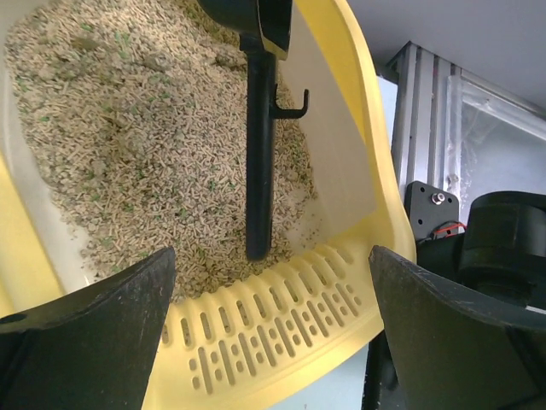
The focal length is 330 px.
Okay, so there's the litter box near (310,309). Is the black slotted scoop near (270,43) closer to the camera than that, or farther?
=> closer
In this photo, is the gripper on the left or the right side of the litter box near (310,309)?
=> left
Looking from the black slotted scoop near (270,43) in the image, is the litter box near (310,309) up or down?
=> down
